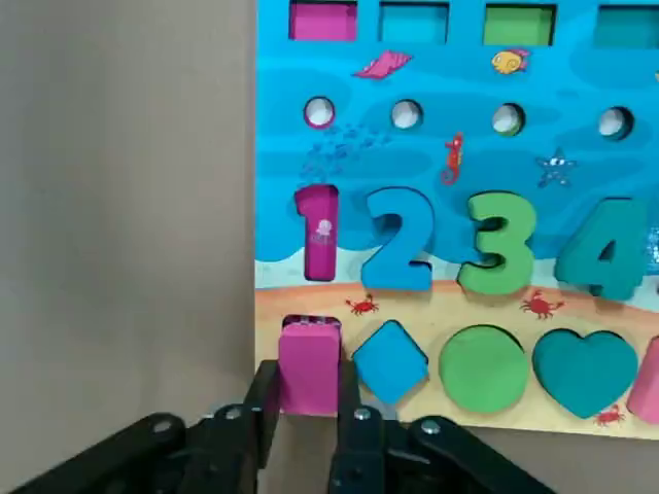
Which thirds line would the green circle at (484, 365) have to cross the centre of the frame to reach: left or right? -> left
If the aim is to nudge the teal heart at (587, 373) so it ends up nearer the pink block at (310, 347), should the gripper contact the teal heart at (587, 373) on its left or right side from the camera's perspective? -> right
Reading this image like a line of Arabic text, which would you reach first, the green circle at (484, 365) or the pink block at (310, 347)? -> the green circle
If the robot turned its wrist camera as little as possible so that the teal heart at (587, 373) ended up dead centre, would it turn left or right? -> right
